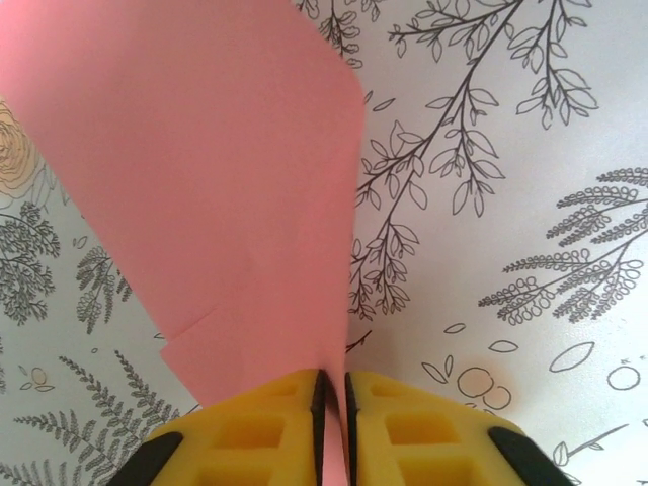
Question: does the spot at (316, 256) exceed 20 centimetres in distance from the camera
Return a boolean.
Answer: False

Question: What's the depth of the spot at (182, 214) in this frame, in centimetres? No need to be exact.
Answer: Approx. 12 centimetres.

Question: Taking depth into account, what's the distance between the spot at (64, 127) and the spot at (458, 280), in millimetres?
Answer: Approx. 133 millimetres.

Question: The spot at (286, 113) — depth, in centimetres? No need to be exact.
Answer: Approx. 10 centimetres.

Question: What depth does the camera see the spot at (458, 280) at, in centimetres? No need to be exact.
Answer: Approx. 10 centimetres.

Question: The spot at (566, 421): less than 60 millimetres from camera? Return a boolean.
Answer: False

